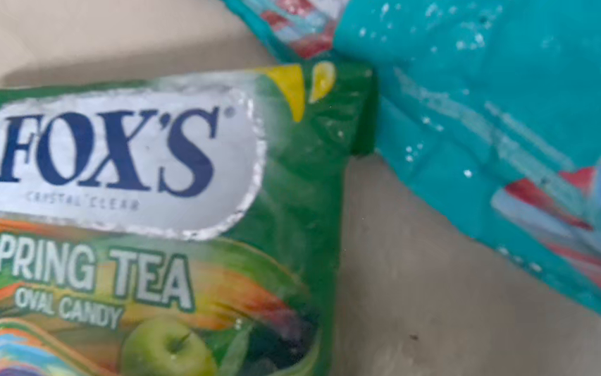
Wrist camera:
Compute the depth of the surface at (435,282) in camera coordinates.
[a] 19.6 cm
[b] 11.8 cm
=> [b] 11.8 cm
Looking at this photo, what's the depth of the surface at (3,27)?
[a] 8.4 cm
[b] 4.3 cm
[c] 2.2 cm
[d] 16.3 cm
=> [d] 16.3 cm
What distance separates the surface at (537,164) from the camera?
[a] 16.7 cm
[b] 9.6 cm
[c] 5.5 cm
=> [b] 9.6 cm
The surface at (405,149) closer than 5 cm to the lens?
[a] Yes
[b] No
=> [b] No
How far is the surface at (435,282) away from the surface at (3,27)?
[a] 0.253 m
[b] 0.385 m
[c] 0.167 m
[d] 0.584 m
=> [c] 0.167 m
